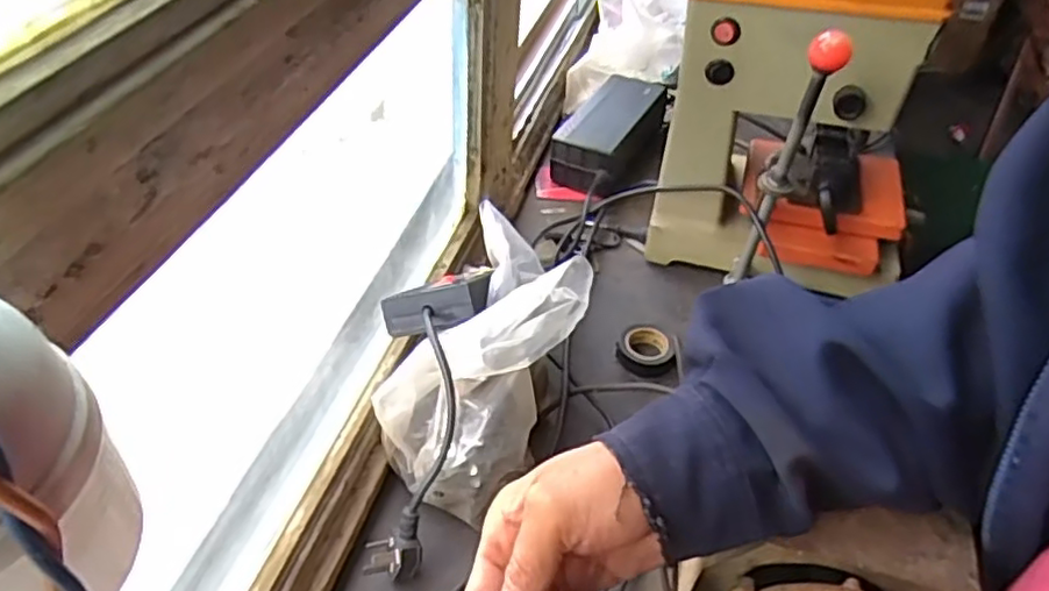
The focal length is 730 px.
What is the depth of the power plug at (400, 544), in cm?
46.6
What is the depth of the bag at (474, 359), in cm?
49.9
